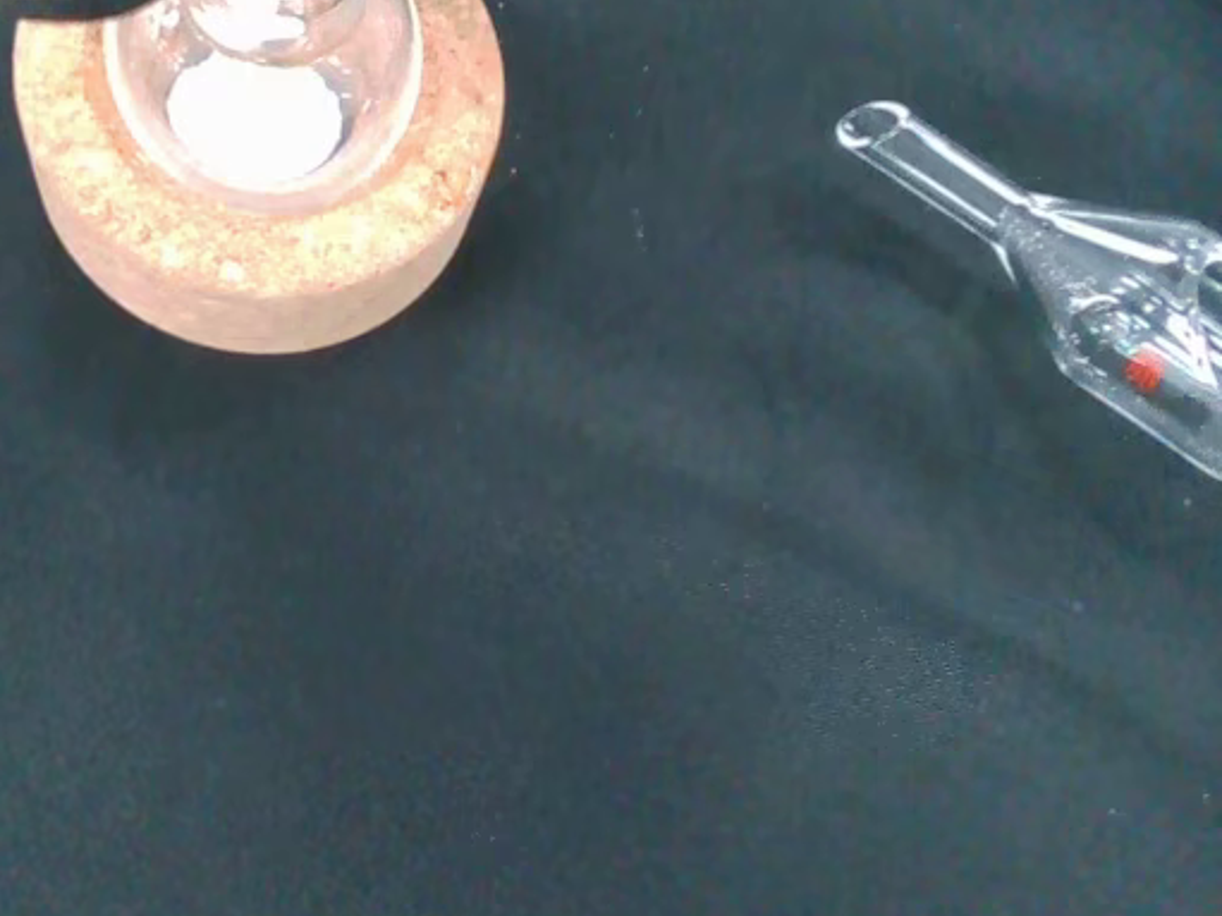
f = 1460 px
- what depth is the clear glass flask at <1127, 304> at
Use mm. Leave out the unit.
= 270
